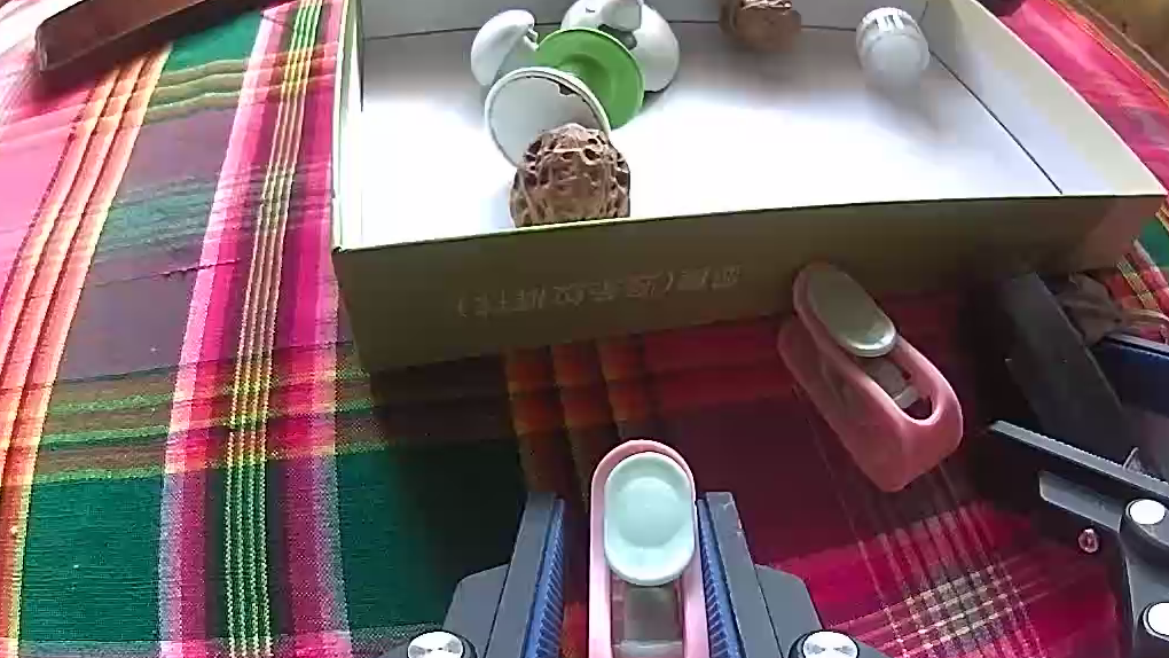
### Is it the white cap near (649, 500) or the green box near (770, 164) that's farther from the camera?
the green box

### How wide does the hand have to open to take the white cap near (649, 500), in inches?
0.6 in

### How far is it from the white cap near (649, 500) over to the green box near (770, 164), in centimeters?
12.7 cm

